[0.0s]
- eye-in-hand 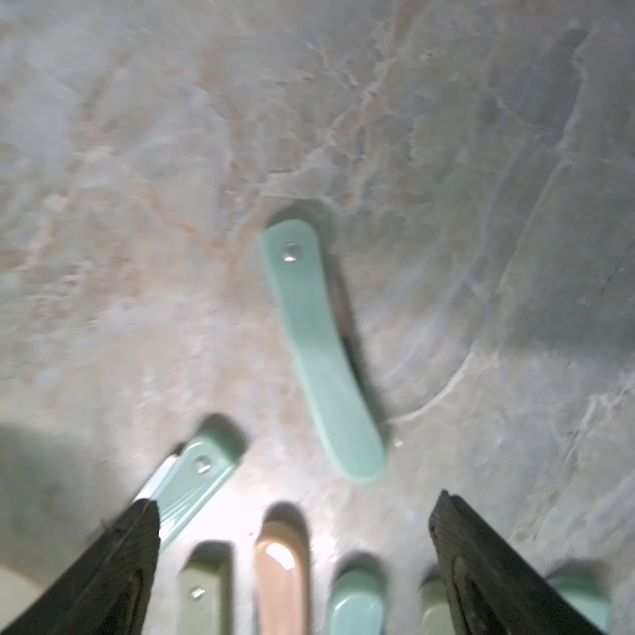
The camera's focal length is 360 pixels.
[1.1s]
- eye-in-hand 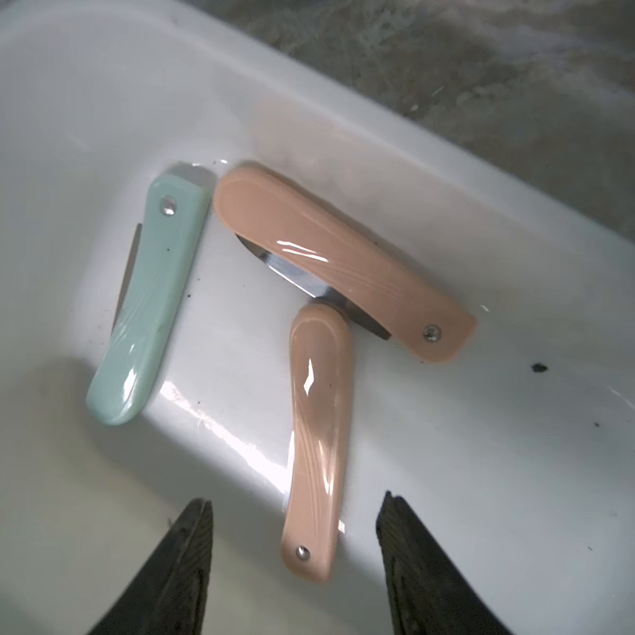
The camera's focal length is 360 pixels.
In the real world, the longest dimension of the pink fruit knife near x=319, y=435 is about 4.1 inches.
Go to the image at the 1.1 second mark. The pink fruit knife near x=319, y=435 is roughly 0.8 inches across.
